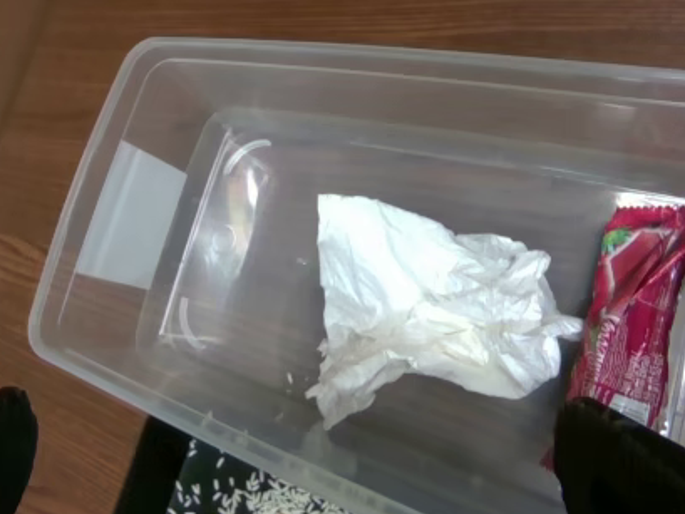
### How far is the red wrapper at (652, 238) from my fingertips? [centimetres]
23.2 centimetres

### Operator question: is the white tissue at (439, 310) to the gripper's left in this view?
no

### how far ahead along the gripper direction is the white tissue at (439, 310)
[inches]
6.1 inches

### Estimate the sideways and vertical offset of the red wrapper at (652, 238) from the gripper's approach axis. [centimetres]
16.7 centimetres right, 4.4 centimetres down

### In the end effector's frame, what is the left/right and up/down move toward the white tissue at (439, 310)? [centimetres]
7.1 centimetres right, 8.5 centimetres down

